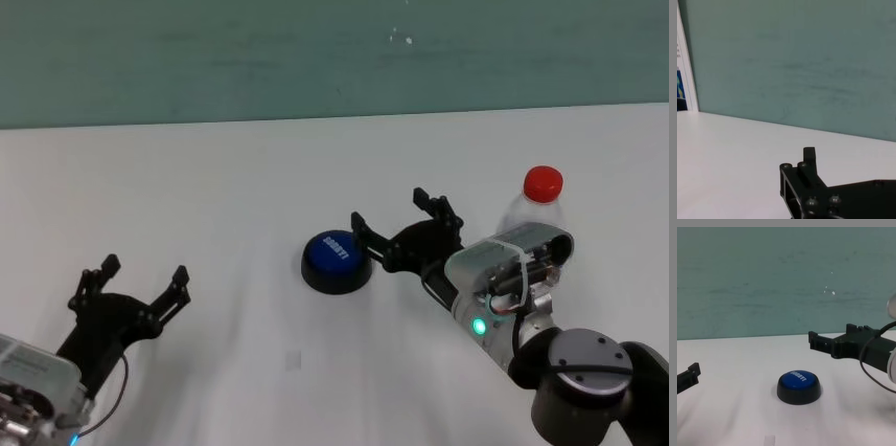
depth of pixel x=677, y=188
Around 43.6 centimetres.
Along the viewing direction, how far away is pixel x=866, y=64?
The depth is 53.5 centimetres.
For the log: distance between pixel x=761, y=25 and pixel x=678, y=129?
My estimate is 32.5 centimetres.
Give me the range from the camera to pixel x=827, y=195.
Close to 11.5 centimetres.
I'd like the distance from the camera to pixel x=706, y=137.
Roughly 63.9 centimetres.
Is pixel x=761, y=25 more remote from the camera than pixel x=863, y=175? True or false?
True
If I'm looking through this camera, how far away is pixel x=678, y=129?
It's roughly 70.1 centimetres from the lens.
